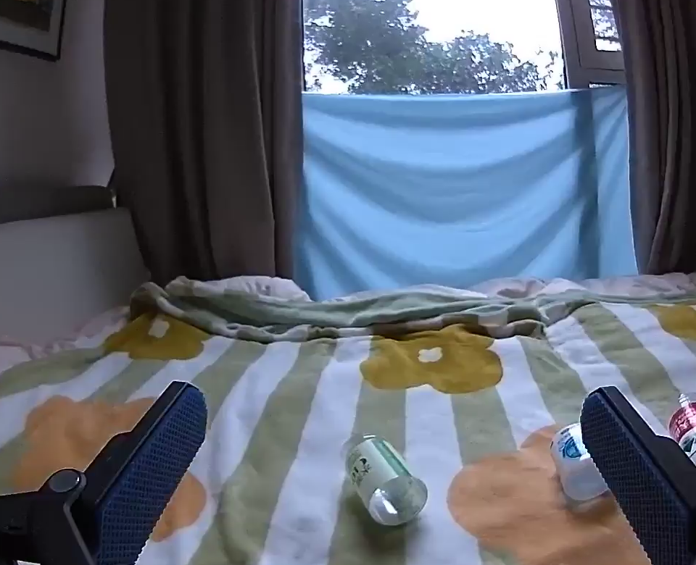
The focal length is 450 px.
Estimate the camera's range to the spot at (317, 242).
(1) 4.6 ft (2) 8.1 ft (3) 2.6 ft
Answer: (1)
What's the distance between the spot at (503, 124) and the spot at (83, 85)?
(1) 9.1 ft (2) 2.1 ft (3) 4.3 ft
Answer: (3)
From where this photo was taken, how far away is the spot at (293, 177)?
(1) 12.3 ft (2) 7.0 ft (3) 2.3 ft (4) 4.0 ft
Answer: (4)
Tell me: the spot at (430, 94) or the spot at (185, 300), which is nearer the camera?
(1) the spot at (430, 94) (2) the spot at (185, 300)
Answer: (2)
The spot at (204, 298) and the spot at (83, 85): which of them is farther from the lens?
(1) the spot at (204, 298) (2) the spot at (83, 85)
Answer: (2)
In this picture, how far from the camera is the spot at (503, 124)?
(1) 1.9 ft (2) 4.1 ft (3) 8.7 ft
Answer: (2)
How distant is the spot at (204, 298) from the spot at (317, 242)?
(1) 1.7 ft (2) 1.2 ft (3) 2.5 ft (4) 0.8 ft
Answer: (1)
Tell me how far it is between the spot at (430, 94) and the spot at (185, 300).
(1) 1.6 ft (2) 3.0 ft
Answer: (2)
